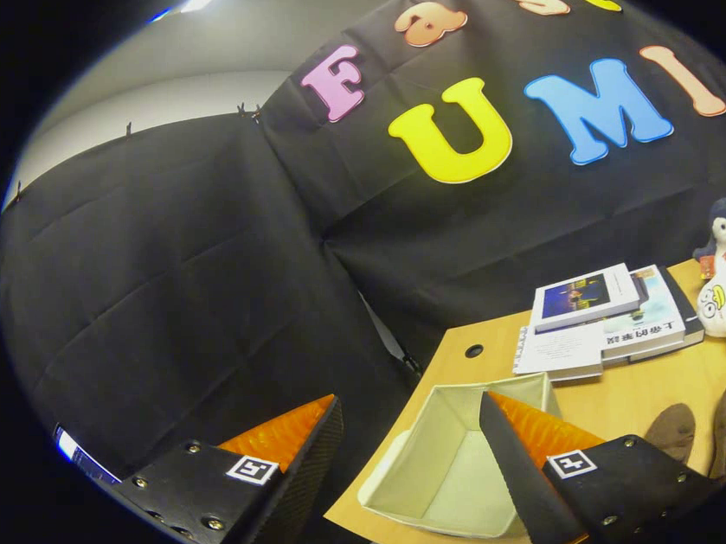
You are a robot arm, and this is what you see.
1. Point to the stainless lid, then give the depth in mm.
stainless lid not visible
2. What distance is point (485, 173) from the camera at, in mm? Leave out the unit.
690
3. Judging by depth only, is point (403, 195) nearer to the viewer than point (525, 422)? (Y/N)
N
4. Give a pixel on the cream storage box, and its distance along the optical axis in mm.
(454, 468), 362mm
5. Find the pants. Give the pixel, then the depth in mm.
not found
